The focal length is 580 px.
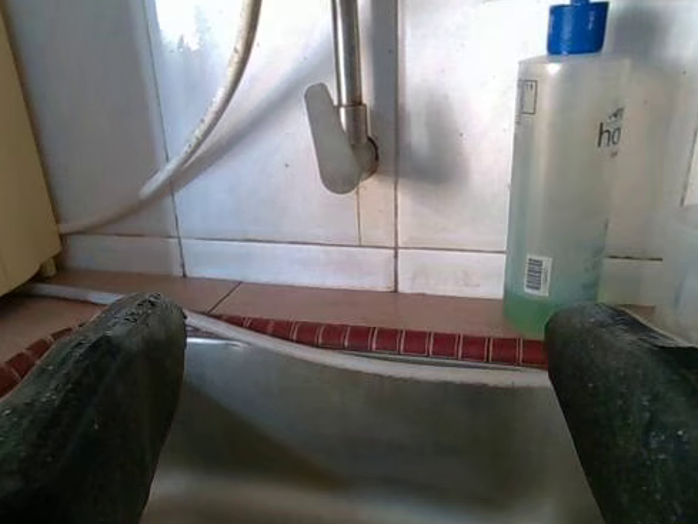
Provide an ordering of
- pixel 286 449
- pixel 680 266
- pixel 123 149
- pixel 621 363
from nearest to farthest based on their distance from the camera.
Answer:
1. pixel 621 363
2. pixel 680 266
3. pixel 286 449
4. pixel 123 149

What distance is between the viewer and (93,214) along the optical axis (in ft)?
1.66

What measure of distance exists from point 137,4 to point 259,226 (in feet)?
0.64

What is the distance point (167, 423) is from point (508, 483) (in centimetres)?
35.3

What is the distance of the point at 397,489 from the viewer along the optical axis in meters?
0.41

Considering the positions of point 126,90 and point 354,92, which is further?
point 126,90

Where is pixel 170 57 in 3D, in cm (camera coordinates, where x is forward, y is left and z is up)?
(44.6, 14.1, 16.1)

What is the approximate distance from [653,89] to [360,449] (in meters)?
0.32

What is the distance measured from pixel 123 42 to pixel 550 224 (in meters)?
0.35

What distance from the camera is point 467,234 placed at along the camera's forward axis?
44.5 cm

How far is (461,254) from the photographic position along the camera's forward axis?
1.478ft

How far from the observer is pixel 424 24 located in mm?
401

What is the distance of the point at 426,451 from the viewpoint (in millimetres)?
396

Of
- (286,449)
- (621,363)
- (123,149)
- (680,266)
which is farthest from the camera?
(123,149)

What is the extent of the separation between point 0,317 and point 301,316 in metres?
0.24

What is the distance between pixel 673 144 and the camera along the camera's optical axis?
1.307ft

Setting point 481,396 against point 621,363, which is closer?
point 621,363

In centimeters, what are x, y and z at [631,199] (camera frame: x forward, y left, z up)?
(41.6, -20.1, 4.4)

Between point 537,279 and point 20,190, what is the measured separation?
40.7 cm

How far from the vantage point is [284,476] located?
1.407 feet

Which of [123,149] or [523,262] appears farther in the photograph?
[123,149]

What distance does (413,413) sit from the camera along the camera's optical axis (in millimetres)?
386

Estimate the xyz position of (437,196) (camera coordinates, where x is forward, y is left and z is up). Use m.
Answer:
(0.440, -0.067, 0.050)
